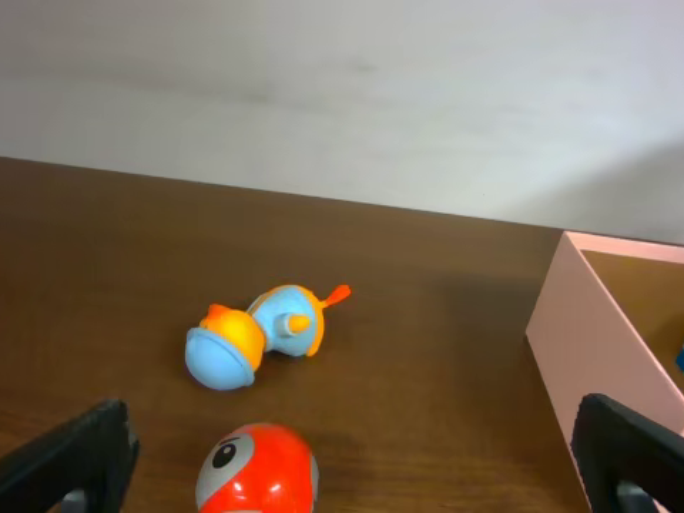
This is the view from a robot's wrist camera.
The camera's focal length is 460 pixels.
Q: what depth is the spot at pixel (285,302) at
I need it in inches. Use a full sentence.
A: From where the picture was taken, the spot at pixel (285,302) is about 13.3 in away.
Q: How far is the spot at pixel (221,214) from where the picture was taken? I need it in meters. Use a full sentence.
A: Relative to the camera, the spot at pixel (221,214) sits at a depth of 0.561 m.
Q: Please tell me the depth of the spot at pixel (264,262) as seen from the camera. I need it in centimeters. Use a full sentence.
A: The z-distance from the camera to the spot at pixel (264,262) is 47.3 cm.
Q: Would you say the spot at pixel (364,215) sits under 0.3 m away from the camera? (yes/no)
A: no
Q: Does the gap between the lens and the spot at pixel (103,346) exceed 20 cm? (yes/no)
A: yes
